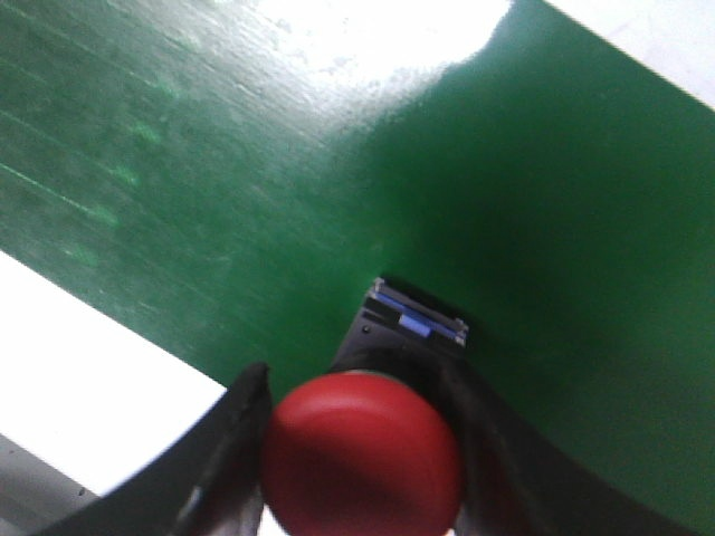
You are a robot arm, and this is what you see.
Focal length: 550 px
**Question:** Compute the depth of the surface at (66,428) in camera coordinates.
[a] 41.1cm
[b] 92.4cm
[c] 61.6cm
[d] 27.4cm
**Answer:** [d] 27.4cm

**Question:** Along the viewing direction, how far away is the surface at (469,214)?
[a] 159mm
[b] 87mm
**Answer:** [a] 159mm

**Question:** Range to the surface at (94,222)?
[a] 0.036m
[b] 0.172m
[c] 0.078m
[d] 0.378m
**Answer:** [b] 0.172m

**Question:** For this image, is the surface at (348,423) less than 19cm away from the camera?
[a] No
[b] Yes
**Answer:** [b] Yes

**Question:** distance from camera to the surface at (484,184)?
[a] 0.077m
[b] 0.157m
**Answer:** [b] 0.157m

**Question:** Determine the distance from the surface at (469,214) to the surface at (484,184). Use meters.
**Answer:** 0.009m.

